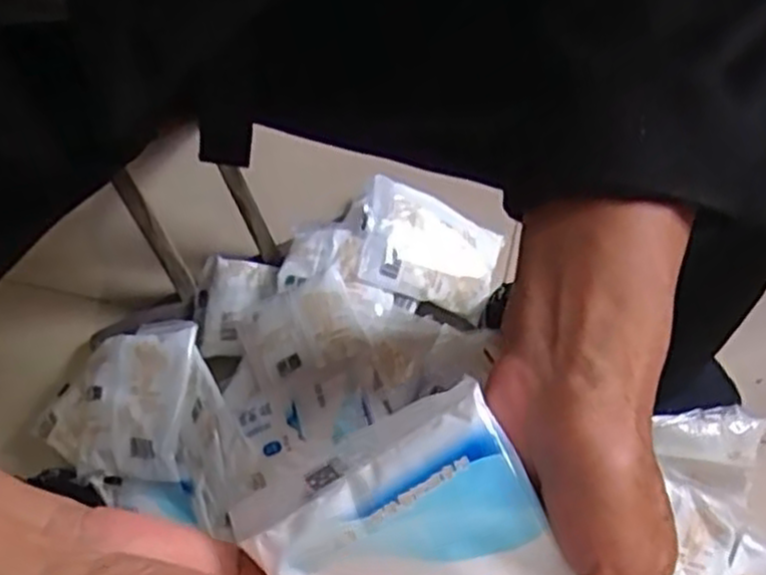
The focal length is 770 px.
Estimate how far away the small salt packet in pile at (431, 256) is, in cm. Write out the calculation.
Endpoints: (362, 208), (499, 259)
Actual size ~ 14.6 cm
Apparent size = sqrt((499 - 362)**2 + (259 - 208)**2) = 146 px
Depth = focal length * actual size / apparent size = 770 * 14.6 / 146 = 77.0 cm
